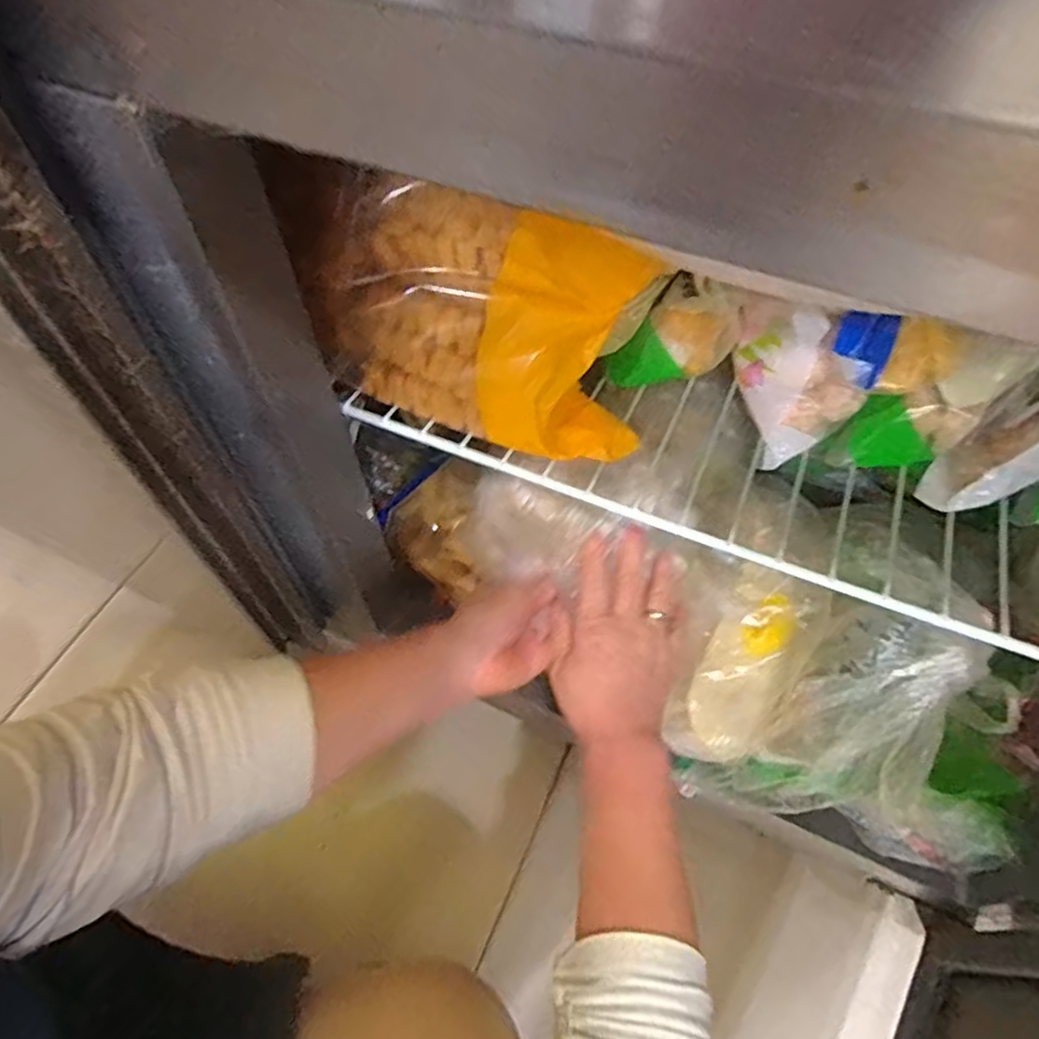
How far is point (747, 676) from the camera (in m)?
0.466
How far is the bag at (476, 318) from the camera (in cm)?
41.7
